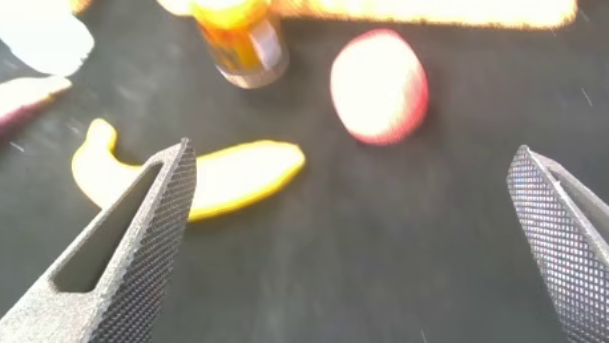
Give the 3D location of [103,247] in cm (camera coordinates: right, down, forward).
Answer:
(-4.3, 1.7, 9.4)

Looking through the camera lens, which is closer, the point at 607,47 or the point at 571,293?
the point at 571,293

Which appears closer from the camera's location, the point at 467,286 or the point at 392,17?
the point at 467,286

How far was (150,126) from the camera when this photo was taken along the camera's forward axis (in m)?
0.39

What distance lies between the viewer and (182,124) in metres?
0.39

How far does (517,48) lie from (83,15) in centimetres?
44.1

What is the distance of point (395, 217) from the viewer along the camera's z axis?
0.31 metres

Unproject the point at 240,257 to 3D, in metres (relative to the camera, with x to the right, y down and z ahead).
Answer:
(-0.047, 0.063, 0.319)

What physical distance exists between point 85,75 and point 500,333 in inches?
16.77

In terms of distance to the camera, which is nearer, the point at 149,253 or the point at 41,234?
the point at 149,253

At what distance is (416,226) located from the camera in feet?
1.00

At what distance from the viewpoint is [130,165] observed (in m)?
0.37

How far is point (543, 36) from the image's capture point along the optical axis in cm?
36.4

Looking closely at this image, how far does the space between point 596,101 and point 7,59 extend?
1.838ft

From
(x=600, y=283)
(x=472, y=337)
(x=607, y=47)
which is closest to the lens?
(x=600, y=283)

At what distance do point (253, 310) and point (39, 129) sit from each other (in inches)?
10.78

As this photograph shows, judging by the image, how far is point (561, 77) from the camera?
34.2 cm

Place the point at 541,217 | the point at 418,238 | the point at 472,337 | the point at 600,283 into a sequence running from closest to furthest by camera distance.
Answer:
the point at 600,283, the point at 541,217, the point at 472,337, the point at 418,238

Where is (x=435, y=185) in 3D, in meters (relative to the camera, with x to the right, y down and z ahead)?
(0.098, 0.010, 0.318)

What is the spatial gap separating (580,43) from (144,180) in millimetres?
383

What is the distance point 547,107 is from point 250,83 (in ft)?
0.81

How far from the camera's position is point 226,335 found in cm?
29.4

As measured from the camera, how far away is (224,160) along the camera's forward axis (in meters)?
0.33
